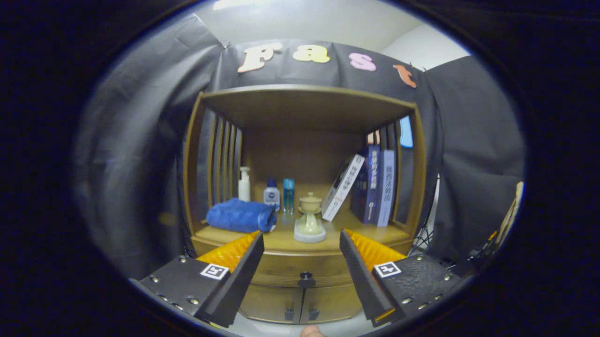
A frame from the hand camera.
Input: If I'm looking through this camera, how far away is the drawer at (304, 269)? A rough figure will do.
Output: 263 mm.
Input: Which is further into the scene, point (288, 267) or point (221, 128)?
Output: Point (221, 128).
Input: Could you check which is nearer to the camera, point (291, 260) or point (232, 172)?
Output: Point (291, 260).
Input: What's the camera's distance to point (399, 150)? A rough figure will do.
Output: 381 mm.
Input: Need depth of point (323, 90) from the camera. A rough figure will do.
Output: 271 mm.
